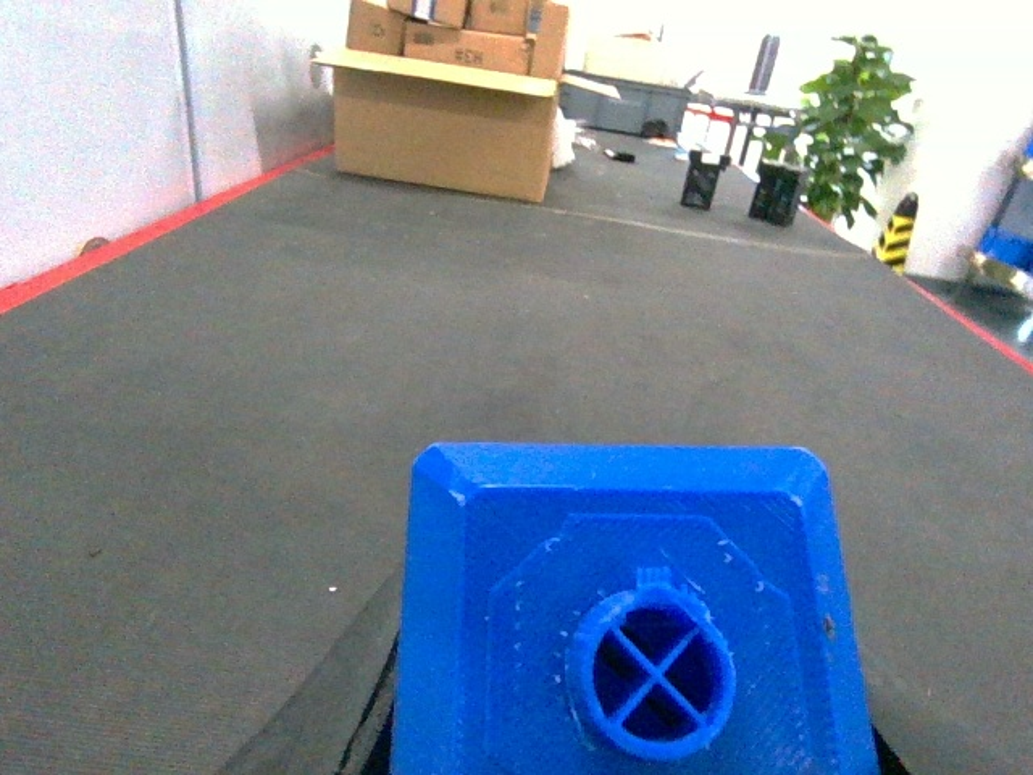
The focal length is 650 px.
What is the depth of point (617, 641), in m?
0.062
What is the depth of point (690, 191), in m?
1.589
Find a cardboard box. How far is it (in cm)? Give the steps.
Pixel: (436, 44)
Edge pixels: (405, 39), (530, 57)
Size in pixels = sqrt((530 - 405)^2 + (57 - 39)^2) = 126 px
True size ≈ 25.0 cm
Depth = focal length * true size / size in pixels = 650 * 25.0 / 126 = 129.0 cm
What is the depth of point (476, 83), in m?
1.178
